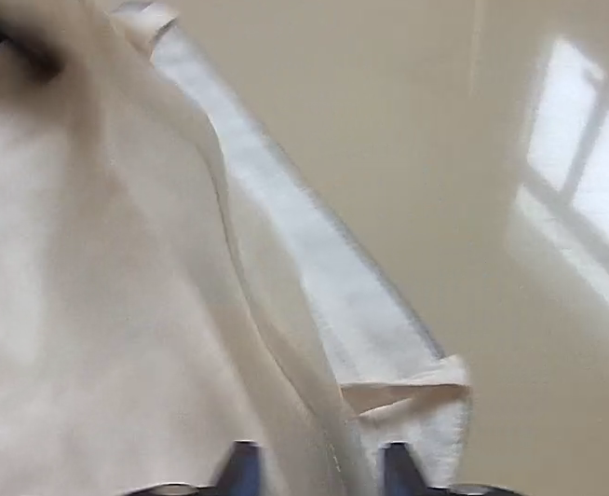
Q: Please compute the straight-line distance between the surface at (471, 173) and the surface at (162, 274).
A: Around 10.4 cm, point to point.
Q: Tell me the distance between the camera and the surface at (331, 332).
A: Roughly 20.3 cm.
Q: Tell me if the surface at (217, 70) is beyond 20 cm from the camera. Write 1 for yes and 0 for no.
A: 1
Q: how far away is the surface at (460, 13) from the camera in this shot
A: The camera is 25.1 cm from the surface at (460, 13).
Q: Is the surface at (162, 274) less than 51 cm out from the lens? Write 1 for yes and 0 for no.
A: 1
